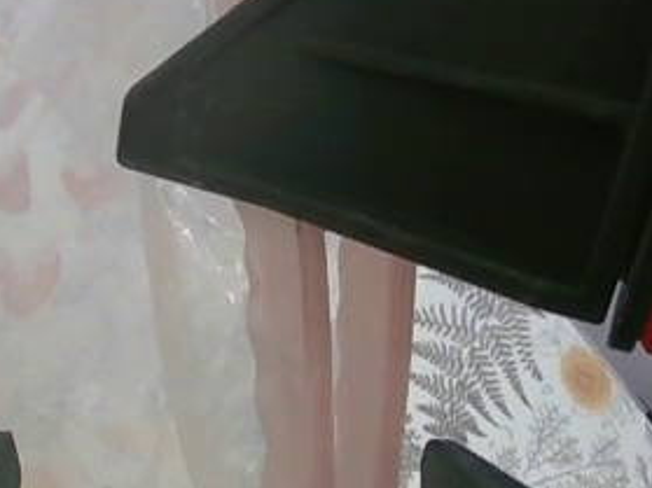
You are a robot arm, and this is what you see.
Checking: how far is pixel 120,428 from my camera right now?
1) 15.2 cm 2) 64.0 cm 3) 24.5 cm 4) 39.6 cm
4
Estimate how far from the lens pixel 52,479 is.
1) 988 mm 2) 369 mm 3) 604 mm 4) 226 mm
2
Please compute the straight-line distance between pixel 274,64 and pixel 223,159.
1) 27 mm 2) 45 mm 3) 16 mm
3
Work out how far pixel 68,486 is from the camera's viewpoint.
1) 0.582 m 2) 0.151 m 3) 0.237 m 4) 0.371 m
4
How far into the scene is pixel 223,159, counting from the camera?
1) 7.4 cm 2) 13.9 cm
2
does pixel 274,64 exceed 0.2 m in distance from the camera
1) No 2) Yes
1
